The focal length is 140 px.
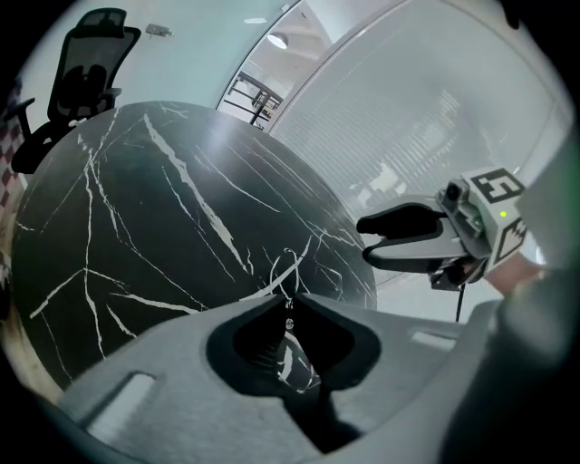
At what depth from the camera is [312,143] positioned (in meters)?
0.642

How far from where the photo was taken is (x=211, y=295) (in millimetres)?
104

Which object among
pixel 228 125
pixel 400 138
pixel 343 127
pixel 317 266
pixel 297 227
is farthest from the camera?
pixel 343 127

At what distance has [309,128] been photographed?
2.067 feet

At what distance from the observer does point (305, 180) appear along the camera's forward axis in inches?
17.34

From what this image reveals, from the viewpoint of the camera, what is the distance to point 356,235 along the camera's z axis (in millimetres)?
452

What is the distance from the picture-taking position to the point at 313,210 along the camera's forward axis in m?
0.335

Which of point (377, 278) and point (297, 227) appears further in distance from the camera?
point (377, 278)

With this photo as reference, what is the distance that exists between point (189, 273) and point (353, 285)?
28.0 cm

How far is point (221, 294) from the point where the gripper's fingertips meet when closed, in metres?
0.070

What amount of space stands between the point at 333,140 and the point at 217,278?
726mm

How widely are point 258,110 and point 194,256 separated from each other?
234.6cm

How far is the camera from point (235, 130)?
13.63 inches

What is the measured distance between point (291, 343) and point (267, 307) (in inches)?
3.16

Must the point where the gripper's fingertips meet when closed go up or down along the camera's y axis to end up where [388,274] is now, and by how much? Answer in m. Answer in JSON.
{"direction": "down", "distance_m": 0.162}

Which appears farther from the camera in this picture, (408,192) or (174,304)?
(408,192)

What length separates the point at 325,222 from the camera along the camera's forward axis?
1.123 feet

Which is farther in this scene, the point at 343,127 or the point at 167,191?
the point at 343,127

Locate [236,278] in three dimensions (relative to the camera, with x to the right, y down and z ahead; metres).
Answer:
(-0.052, 0.050, 0.128)

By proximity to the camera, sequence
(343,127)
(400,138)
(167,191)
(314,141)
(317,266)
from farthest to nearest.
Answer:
(314,141) → (343,127) → (400,138) → (317,266) → (167,191)

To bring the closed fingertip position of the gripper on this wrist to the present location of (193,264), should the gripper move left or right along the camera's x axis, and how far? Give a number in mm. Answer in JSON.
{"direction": "left", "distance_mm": 96}

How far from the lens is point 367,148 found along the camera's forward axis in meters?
0.510

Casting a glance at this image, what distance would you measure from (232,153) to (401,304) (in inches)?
36.04

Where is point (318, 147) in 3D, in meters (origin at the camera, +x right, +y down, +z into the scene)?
(0.150, -0.416, 0.629)

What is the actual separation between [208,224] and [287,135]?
783 millimetres

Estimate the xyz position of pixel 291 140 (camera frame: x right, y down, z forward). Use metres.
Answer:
(0.013, -0.501, 0.701)

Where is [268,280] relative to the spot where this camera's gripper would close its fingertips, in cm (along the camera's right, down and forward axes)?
(-3.1, 0.6, 4.0)
